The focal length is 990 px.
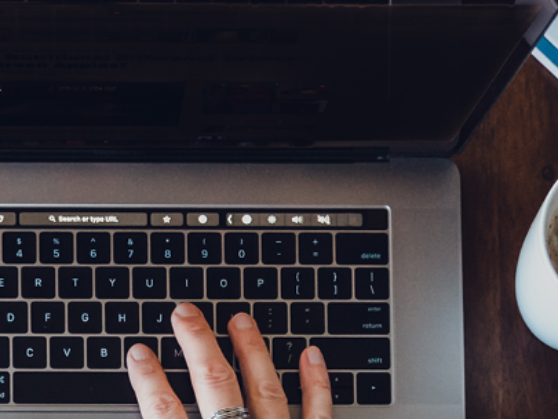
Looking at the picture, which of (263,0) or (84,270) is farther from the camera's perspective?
(84,270)

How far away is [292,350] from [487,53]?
266 millimetres

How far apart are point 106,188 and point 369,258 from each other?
0.70 ft

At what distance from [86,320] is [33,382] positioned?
2.4 inches

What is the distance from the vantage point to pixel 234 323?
2.50ft

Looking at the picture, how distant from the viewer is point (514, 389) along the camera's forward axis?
2.70ft

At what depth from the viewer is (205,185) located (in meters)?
0.78

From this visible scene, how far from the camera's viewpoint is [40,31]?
62cm

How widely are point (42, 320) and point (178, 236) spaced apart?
124mm

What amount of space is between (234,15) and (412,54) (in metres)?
0.13

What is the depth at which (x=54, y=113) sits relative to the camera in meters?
0.71

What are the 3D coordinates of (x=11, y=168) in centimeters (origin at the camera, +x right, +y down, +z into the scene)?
(-21, -3, 76)

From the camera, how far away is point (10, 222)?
2.46ft

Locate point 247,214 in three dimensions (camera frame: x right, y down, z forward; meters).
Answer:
(-0.03, 0.00, 0.78)

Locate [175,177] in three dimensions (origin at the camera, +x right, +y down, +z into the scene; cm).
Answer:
(-8, -3, 77)

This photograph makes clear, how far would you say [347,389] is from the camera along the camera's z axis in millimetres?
775

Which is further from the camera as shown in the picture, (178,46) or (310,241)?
(310,241)

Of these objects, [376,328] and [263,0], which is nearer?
[263,0]

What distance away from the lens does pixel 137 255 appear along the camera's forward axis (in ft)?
2.50

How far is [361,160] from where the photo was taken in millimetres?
798

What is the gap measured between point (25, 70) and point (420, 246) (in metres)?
0.33
